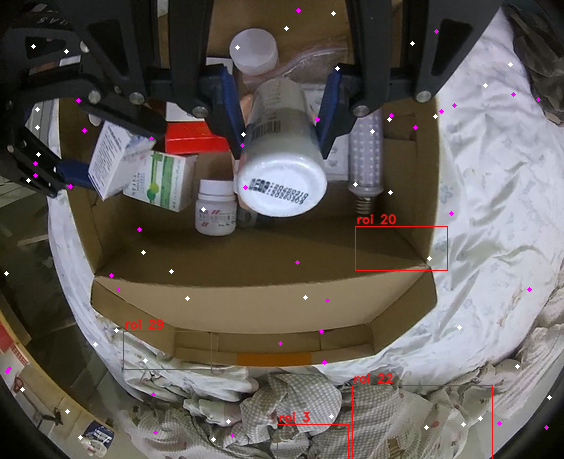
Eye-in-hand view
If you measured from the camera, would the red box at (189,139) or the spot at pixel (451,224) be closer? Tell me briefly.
Closer: the red box at (189,139)
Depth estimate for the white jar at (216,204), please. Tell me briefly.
Its depth is about 17.6 cm.
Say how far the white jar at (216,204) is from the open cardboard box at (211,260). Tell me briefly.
About 4.7 cm.
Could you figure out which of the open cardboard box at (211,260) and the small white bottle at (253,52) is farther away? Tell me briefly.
The farther one is the open cardboard box.
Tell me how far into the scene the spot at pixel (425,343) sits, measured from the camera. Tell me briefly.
Estimated at 25.6 cm.
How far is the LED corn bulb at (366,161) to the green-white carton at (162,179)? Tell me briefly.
About 18.5 cm apart.
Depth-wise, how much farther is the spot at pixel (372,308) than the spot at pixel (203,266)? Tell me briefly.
About 3.1 cm.
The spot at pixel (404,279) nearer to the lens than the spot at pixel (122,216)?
yep
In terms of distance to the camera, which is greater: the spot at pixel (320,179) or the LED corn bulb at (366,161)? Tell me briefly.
The LED corn bulb at (366,161), it's more distant.
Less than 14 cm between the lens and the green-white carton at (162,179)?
nope
